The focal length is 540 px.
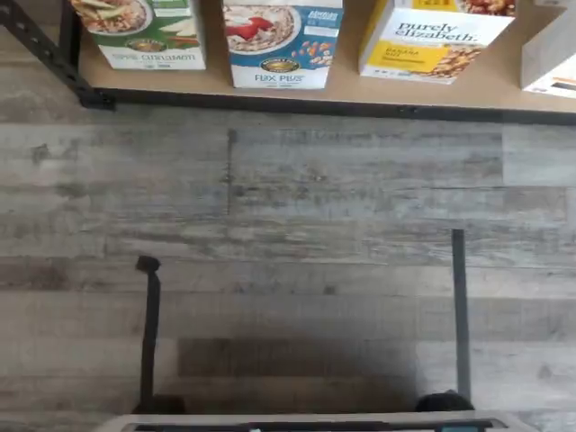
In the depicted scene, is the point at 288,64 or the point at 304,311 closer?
the point at 288,64

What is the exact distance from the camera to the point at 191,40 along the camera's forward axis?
0.654 meters

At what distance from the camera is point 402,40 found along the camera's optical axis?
638 mm

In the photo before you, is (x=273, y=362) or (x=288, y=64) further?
(x=273, y=362)

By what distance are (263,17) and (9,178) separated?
47.7 cm

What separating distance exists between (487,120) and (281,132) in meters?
0.314

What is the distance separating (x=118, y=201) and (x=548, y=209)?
653mm

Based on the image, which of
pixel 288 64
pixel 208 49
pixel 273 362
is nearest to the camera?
pixel 288 64

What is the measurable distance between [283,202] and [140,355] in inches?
12.12

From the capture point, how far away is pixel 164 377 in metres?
0.793

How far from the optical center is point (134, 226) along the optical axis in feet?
2.652

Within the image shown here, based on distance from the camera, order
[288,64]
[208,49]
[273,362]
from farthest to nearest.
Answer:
[273,362]
[208,49]
[288,64]

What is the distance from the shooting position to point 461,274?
0.823 meters

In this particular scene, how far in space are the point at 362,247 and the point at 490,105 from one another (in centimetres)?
27.1

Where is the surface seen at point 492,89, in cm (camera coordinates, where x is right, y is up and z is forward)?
(27.8, 19.2, 77.1)

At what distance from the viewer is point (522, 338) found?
82.1 cm

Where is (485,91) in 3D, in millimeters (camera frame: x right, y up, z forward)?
(268, 190, 771)

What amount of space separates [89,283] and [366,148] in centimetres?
45.9

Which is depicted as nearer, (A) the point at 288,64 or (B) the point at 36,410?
(A) the point at 288,64

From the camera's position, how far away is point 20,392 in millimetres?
783

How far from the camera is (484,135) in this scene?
33.21 inches

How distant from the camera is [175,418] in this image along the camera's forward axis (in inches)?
21.49

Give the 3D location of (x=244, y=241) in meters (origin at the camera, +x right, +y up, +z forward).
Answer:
(-0.077, -0.024, 0.812)
